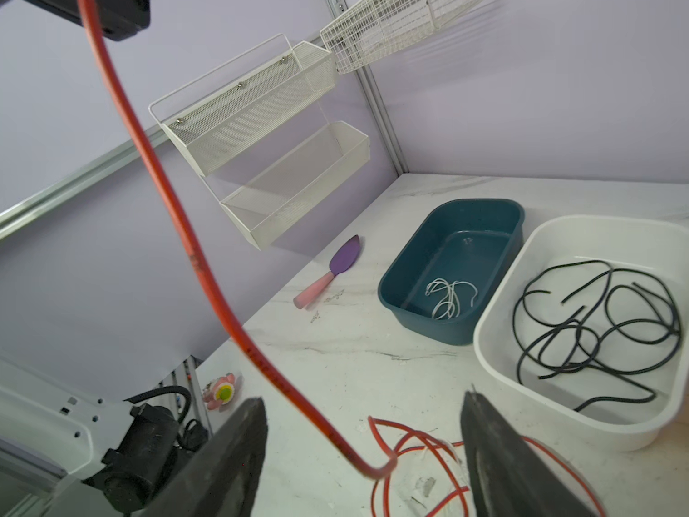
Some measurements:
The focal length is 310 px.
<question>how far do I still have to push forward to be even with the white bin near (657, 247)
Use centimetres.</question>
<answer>24.1 cm from the fingertips.</answer>
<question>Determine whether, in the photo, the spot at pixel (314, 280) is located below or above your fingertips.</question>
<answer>The spot at pixel (314, 280) appears above the fingertips in the photo.</answer>
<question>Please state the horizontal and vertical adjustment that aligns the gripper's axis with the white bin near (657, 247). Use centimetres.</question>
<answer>It's 34.3 cm to the right and 8.1 cm down in the gripper's frame.</answer>
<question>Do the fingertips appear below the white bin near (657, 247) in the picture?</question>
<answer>Yes.</answer>
